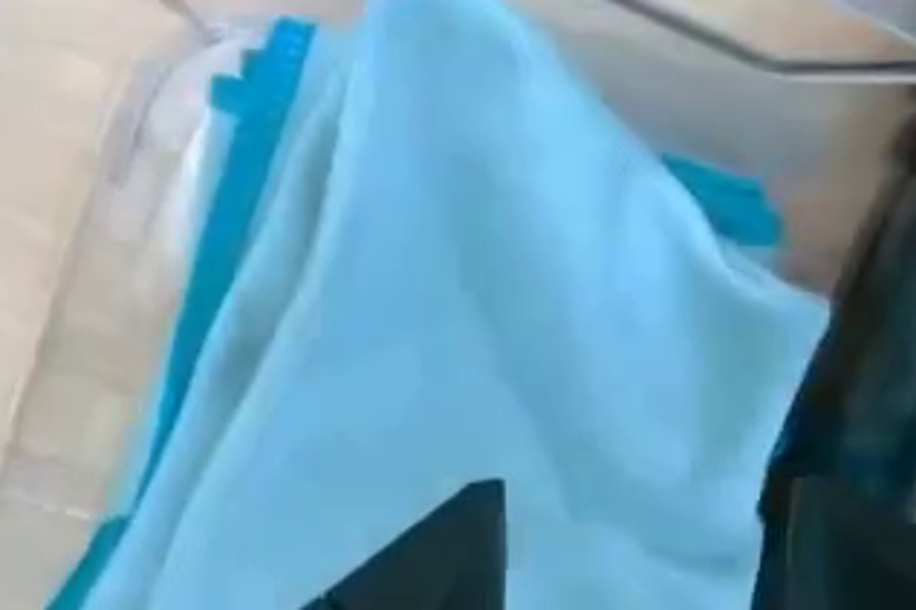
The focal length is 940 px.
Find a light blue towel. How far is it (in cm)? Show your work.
Location: (489, 319)
Edges: (210, 325), (752, 578)
Apparent size = √((752 - 210)² + (578 - 325)²) = 598 px
Actual size ≈ 11.6 cm
Depth = focal length · actual size / apparent size = 940 · 11.6 / 598 = 18.2 cm
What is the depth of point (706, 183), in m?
0.196
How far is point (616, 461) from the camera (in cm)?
18.1
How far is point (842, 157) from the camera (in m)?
0.208
